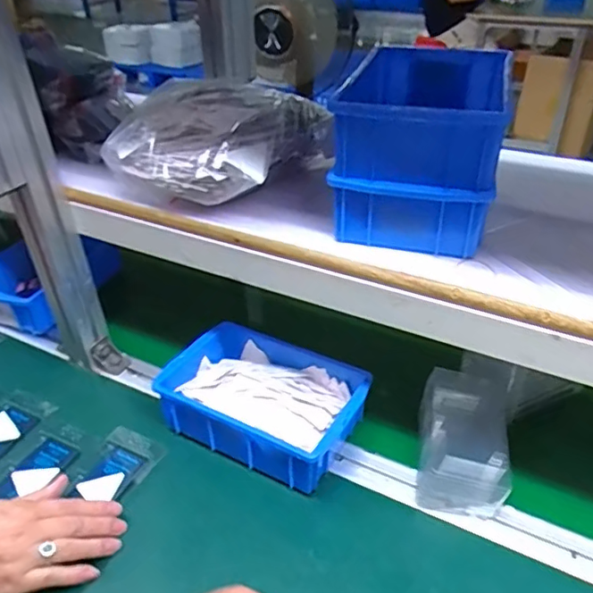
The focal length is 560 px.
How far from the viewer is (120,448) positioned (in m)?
0.60

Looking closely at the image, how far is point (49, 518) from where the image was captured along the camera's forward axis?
1.592 feet

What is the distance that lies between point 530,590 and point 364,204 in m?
0.36

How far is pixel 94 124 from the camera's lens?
0.65 meters

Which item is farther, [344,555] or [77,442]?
[77,442]

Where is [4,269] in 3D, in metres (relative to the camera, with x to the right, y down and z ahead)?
(-0.436, -0.041, 0.832)

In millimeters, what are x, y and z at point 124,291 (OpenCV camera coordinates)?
(-291, -8, 946)

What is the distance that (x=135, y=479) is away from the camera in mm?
561

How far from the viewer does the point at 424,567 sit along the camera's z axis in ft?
1.60

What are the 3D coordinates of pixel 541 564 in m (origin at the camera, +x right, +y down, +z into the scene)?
(0.219, 0.239, 0.498)

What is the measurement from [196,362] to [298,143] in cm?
26.7

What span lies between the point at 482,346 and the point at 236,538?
0.932 feet

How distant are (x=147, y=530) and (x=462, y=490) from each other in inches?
11.82

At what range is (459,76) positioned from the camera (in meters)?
0.56

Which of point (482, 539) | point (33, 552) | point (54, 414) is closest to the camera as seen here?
point (33, 552)

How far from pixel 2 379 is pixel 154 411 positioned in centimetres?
22.2

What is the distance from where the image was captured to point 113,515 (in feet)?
1.71

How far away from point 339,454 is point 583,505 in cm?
28.0

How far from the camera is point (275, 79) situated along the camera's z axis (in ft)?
5.23

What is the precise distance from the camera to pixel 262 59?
1.52 m

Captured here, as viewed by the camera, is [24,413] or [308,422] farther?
[24,413]

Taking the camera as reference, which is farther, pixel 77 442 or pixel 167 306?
pixel 167 306

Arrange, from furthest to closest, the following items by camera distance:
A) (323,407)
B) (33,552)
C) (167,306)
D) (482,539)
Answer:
(167,306) > (323,407) > (482,539) > (33,552)
